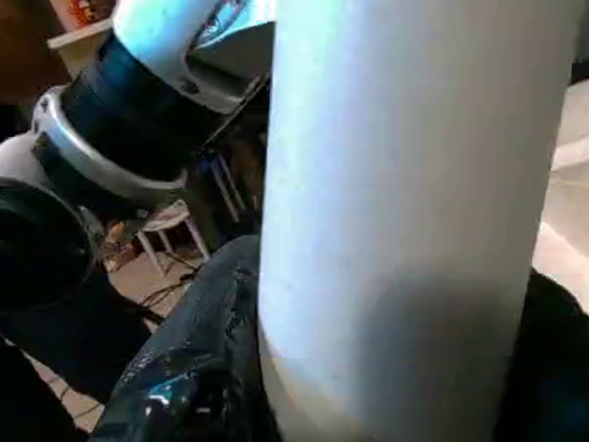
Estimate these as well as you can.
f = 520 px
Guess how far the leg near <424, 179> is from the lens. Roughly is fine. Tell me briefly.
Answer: Its depth is about 6 centimetres.
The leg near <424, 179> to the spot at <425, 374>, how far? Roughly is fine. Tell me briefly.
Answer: I'd say 3 centimetres.
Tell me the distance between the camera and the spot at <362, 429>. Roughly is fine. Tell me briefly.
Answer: Maybe 7 centimetres.
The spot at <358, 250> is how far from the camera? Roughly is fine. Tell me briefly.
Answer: Somewhere near 7 centimetres.
